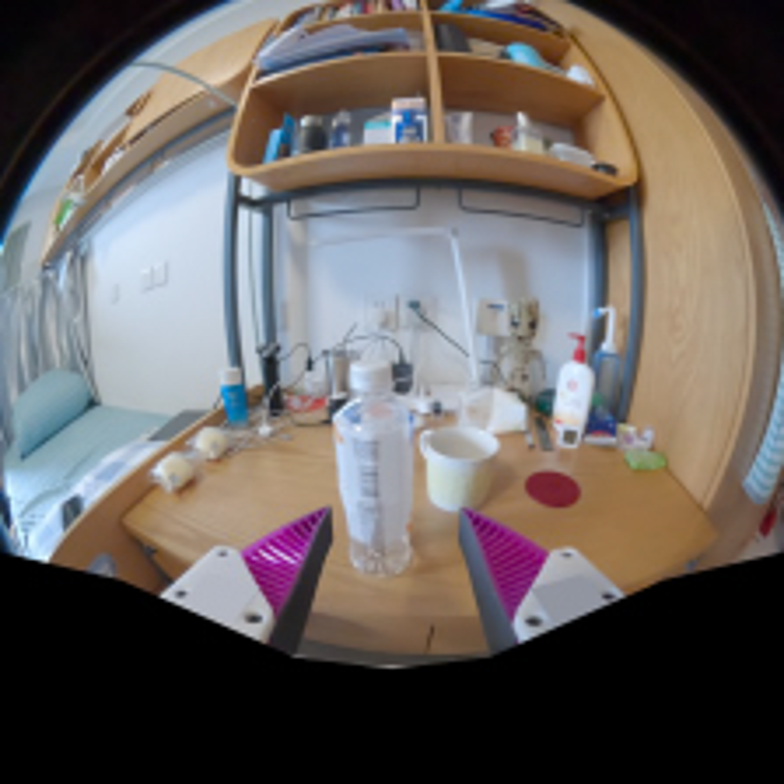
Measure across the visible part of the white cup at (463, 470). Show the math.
Actual size: about 7.7 cm
Edges: (428, 470), (495, 470)
Size in the image = 495 - 428 = 67 px
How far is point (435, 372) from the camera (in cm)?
74.8
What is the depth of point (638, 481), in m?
0.35
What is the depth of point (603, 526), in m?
0.28
